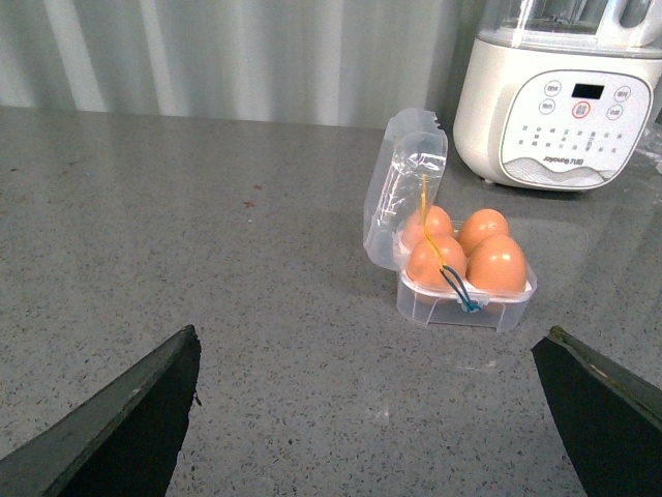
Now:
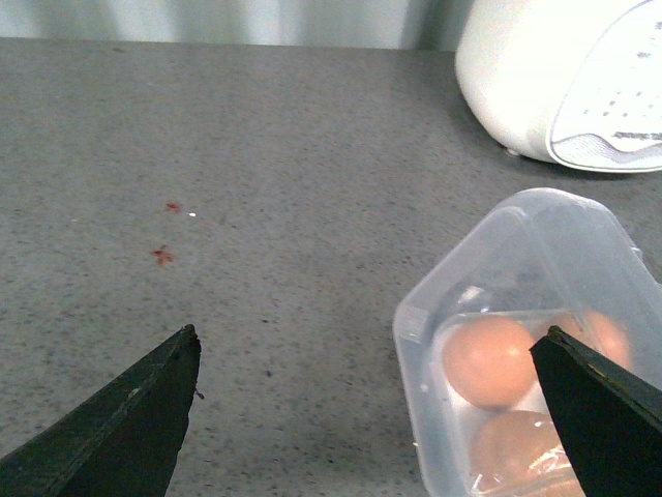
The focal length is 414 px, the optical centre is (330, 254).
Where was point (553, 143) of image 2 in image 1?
[504, 164]
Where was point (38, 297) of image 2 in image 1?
[179, 211]
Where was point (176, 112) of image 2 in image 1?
[265, 150]
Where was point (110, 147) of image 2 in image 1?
[224, 161]
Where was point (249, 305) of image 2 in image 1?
[295, 226]
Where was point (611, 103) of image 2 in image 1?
[536, 136]
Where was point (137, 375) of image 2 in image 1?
on the gripper
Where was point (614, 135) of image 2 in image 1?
[545, 159]
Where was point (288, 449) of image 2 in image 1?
[305, 276]
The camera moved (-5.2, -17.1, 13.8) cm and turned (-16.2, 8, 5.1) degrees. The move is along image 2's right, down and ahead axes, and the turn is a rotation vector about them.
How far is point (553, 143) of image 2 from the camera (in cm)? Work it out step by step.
In image 1: (504, 164)
Lens distortion: small
Without the rotation = (504, 164) rotated by (16.2, -8, -5.1) degrees = (440, 23)
Parallax in y = 23 - 143 = -120 px
Pixels from centre = 23 - 254 = -231 px
Depth = (focal length × move down - pixels from centre × move ahead) / parallax = (414 × (-17.1) - (-231) × 13.8) / (-120) = (-7079.4 - (-3187.8)) / (-120) = -3891.6 / (-120) = 32.4 cm
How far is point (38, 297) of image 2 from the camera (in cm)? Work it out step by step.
In image 1: (179, 211)
Lens distortion: small
Without the rotation = (179, 211) rotated by (16.2, -8, -5.1) degrees = (86, 97)
Parallax in y = 97 - 297 = -200 px
Pixels from centre = 97 - 254 = -157 px
Depth = (focal length × move down - pixels from centre × move ahead) / parallax = (414 × (-17.1) - (-157) × 13.8) / (-200) = (-7079.4 - (-2166.6)) / (-200) = -4912.8 / (-200) = 24.6 cm
